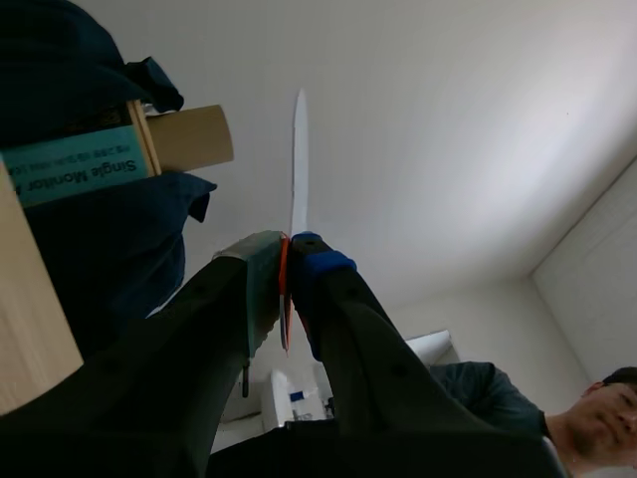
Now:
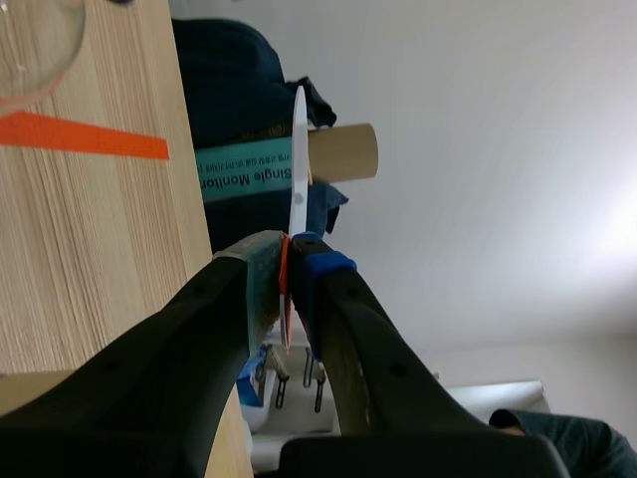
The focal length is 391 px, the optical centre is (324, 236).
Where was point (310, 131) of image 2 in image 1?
[149, 117]
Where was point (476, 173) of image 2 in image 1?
[360, 145]
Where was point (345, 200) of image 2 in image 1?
[213, 186]
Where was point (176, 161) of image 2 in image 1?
out of view
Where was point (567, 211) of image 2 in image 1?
[449, 174]
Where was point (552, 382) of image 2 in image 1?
[460, 329]
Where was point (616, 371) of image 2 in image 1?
[508, 311]
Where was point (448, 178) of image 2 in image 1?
[335, 152]
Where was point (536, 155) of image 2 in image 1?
[413, 124]
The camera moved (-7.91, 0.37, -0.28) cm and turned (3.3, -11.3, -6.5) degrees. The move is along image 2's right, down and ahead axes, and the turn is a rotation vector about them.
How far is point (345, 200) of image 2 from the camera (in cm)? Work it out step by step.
Same point in image 1: (213, 186)
Lens distortion: small
Corrected for the turn = (213, 186) rotated by (-3.3, 11.3, 6.5) degrees = (298, 203)
Parallax in x = 298 - 345 = -47 px
Pixels from centre = 298 - 324 = -26 px
Depth = (focal length · move right - pixels from centre · move ahead) / parallax = (391 · (-7.91) - (-26) · (-0.28)) / (-47) = (-3092.81 - 7.28) / (-47) = -3100.09 / (-47) = 66.0 cm
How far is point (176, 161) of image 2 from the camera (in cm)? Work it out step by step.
Same point in image 1: out of view, so can't triangulate
Depth ≈ 37.8 cm
